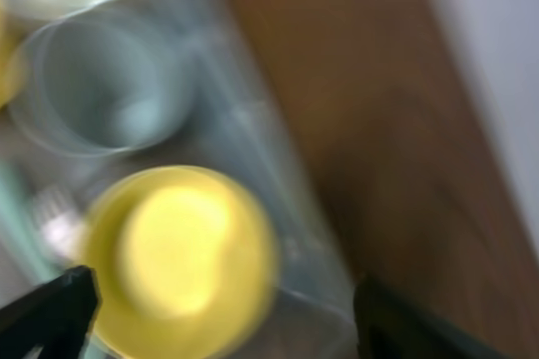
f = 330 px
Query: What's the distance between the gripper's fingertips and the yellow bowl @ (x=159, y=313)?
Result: 14.6 centimeters
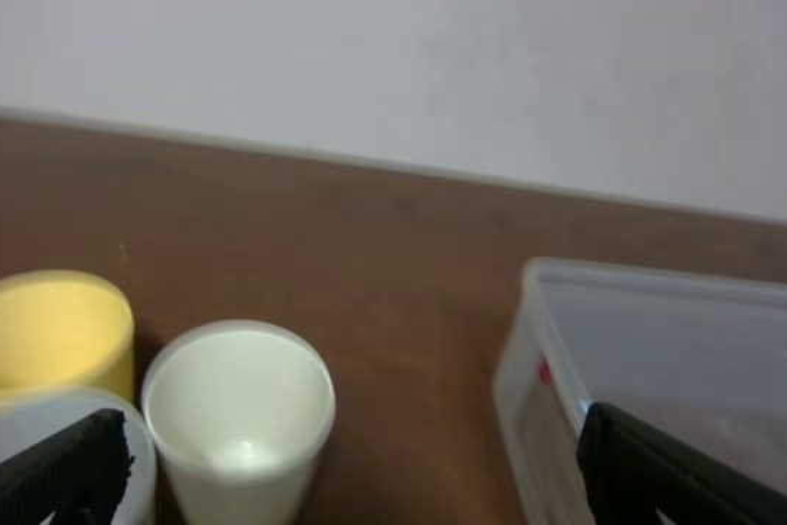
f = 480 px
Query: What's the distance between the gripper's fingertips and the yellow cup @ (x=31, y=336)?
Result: 21.3 centimeters
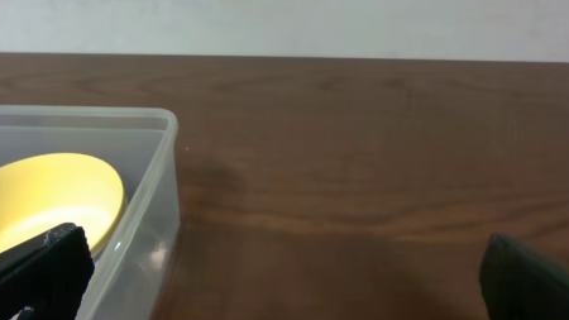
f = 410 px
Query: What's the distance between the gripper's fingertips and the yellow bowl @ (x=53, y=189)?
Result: 25.8 centimeters
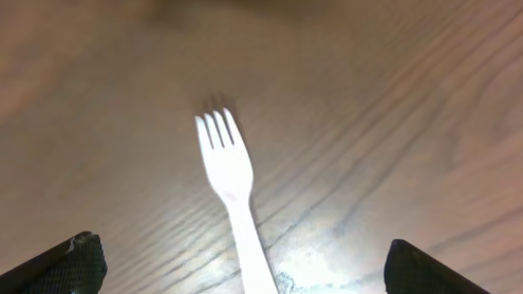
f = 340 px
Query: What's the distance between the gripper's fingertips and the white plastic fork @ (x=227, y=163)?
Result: 10.5 centimeters
